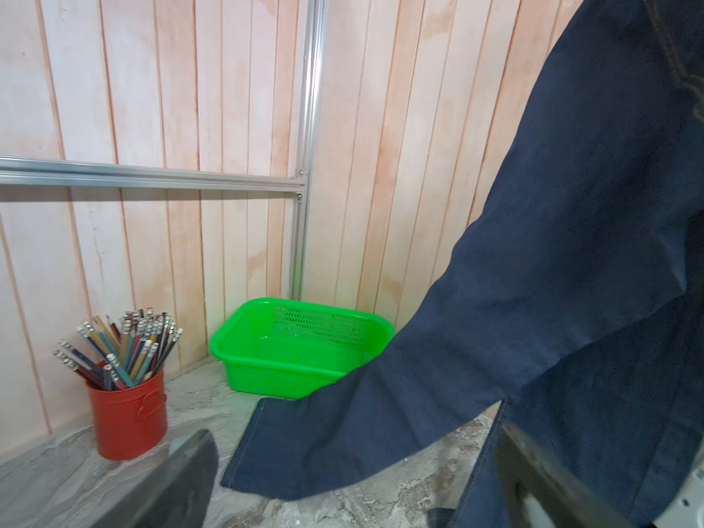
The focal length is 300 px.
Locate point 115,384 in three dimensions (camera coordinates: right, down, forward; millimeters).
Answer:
(-312, 149, 392)

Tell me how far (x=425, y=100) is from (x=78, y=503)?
32.73 inches

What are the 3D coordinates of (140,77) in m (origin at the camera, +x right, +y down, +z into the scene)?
(-0.325, -0.268, 0.465)

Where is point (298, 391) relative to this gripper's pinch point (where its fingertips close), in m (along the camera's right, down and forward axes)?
(-0.099, 0.169, 0.451)

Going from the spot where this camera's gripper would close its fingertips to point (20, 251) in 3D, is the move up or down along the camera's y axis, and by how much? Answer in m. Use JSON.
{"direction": "up", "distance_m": 0.069}

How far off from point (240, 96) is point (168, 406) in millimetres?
569

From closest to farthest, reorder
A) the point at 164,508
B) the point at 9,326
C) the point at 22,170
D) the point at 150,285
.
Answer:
1. the point at 164,508
2. the point at 22,170
3. the point at 9,326
4. the point at 150,285

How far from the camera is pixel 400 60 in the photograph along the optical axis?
2.098ft

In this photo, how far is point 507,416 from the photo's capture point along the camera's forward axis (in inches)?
10.27

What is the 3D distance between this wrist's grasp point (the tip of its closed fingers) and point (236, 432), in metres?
0.498

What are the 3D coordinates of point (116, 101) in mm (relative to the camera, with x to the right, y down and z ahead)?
(-348, -224, 447)

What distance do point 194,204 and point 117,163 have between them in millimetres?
139

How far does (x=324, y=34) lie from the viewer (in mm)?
698

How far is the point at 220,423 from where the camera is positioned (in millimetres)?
509

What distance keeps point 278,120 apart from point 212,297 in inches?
16.29

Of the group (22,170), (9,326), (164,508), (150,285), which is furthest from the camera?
(150,285)

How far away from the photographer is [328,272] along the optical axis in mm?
840

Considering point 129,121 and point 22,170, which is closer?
point 22,170

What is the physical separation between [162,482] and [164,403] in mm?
477

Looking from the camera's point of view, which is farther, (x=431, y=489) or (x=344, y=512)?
(x=431, y=489)

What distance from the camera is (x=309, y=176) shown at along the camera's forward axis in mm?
789

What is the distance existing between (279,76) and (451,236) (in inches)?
20.20

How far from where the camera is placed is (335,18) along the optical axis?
68.1 centimetres

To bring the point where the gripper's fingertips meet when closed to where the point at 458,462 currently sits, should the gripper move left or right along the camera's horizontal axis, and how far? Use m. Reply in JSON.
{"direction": "right", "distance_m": 0.179}

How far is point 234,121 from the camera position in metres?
0.613

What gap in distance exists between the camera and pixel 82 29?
400mm

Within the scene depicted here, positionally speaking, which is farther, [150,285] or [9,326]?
[150,285]
